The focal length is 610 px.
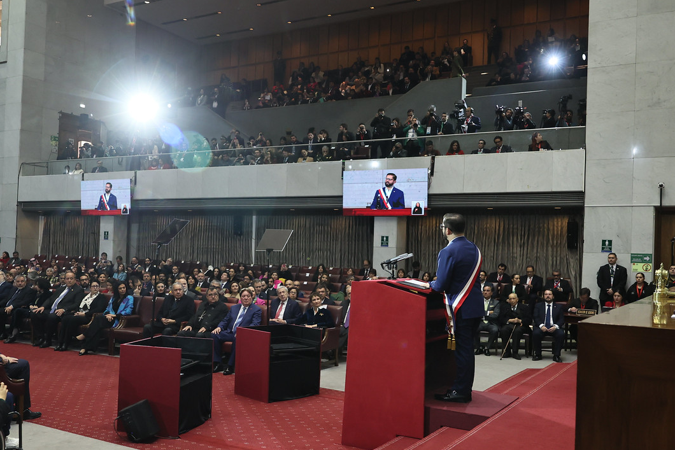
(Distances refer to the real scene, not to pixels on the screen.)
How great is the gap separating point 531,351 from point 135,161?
11.7 meters

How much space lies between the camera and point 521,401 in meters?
4.55

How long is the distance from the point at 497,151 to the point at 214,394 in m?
8.01

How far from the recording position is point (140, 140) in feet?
59.6

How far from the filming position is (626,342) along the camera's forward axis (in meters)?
1.72

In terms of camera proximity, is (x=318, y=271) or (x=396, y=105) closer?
(x=318, y=271)

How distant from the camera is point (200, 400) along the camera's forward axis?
18.0 ft

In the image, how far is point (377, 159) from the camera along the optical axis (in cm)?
1342

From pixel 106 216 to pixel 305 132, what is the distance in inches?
247

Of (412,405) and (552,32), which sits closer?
(412,405)

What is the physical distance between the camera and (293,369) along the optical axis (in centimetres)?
648

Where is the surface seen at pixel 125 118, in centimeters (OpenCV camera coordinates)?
(-763, -383, 2166)

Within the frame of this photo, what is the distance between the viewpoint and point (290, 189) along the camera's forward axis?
572 inches

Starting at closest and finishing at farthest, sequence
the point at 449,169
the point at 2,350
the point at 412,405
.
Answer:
the point at 412,405 < the point at 2,350 < the point at 449,169

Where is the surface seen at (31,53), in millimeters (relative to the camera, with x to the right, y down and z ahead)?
(-9485, -5311, 18504)

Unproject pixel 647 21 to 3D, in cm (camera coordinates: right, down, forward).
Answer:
(527, -347, 1096)

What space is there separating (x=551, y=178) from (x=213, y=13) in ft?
49.4

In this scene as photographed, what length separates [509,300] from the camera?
9.72m

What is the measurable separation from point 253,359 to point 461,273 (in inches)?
118

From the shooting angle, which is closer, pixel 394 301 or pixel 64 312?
pixel 394 301

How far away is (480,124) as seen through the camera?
44.1 ft

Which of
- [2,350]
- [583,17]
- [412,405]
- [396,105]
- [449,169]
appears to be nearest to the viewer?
[412,405]

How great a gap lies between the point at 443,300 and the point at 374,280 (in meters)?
0.52
